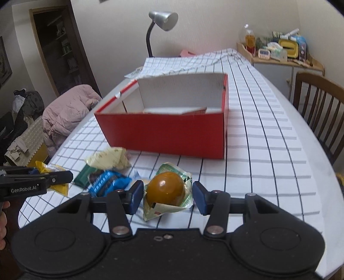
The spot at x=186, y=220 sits 22.9 centimeters from the camera.
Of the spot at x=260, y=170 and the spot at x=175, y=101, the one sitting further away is the spot at x=175, y=101.
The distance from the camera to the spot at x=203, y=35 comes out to 95.9 centimeters.
